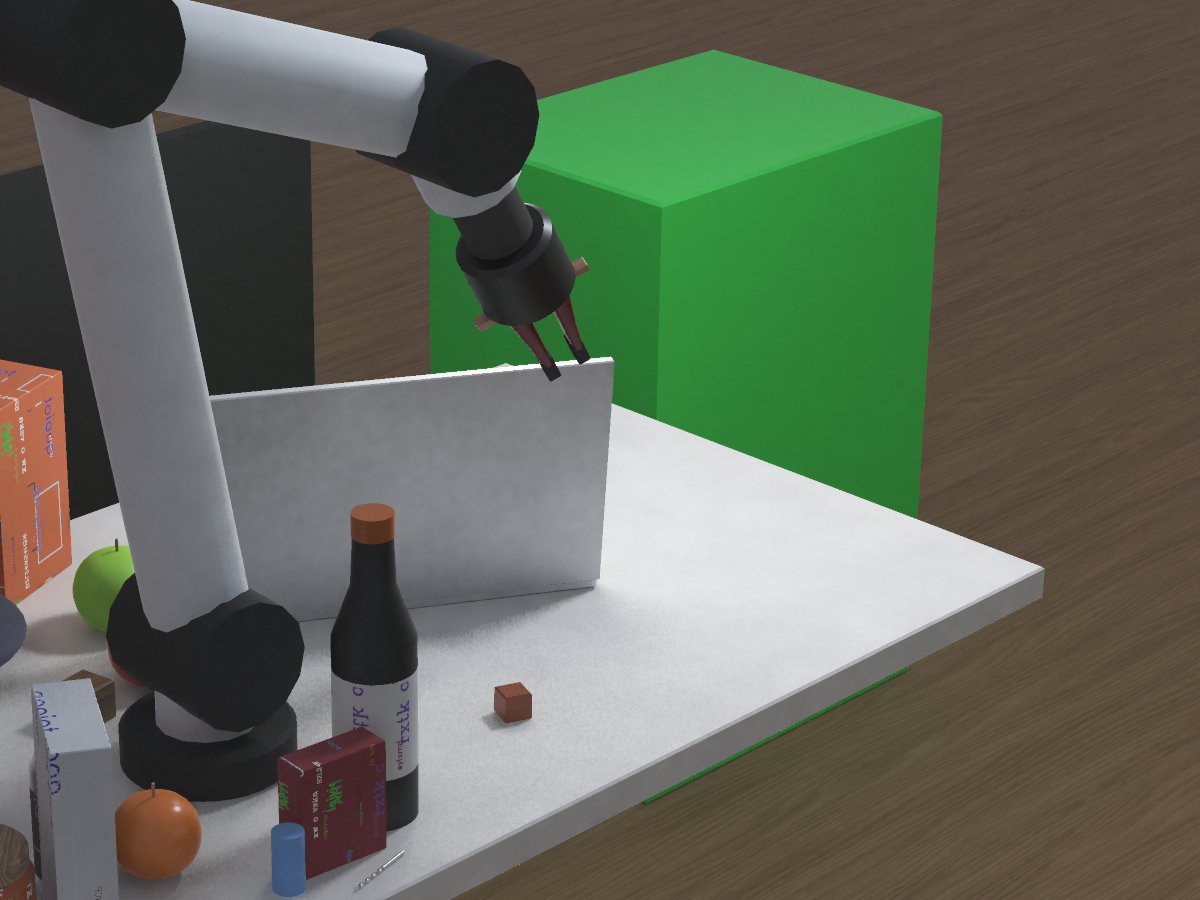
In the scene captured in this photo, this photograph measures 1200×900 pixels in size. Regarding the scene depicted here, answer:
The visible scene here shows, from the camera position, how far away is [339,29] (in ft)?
20.903

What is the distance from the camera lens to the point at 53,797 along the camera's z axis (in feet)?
6.504

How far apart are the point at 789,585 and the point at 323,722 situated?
0.436 meters

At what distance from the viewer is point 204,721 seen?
7.362ft

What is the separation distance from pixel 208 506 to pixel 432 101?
1.038ft

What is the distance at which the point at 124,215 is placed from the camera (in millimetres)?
2072

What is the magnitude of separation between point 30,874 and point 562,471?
657mm

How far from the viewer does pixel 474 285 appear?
233.9 cm

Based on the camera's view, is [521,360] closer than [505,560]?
No

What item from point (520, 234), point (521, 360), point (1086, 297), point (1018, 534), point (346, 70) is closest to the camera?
point (346, 70)

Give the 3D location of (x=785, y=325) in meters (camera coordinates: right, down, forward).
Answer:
(0.201, -0.135, 3.469)

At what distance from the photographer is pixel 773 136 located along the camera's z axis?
3.473 m

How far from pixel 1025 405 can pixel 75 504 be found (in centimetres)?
191.0

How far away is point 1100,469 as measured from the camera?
4418 mm

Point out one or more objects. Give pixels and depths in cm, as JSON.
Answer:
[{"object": "cube", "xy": [513, 702], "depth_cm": 237.3}, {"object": "bottle", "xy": [378, 659], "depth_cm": 217.5}]

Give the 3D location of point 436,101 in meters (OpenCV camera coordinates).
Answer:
(-0.111, -0.237, 2.176)

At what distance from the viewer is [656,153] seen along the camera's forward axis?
11.192 feet

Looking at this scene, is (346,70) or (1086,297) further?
(1086,297)
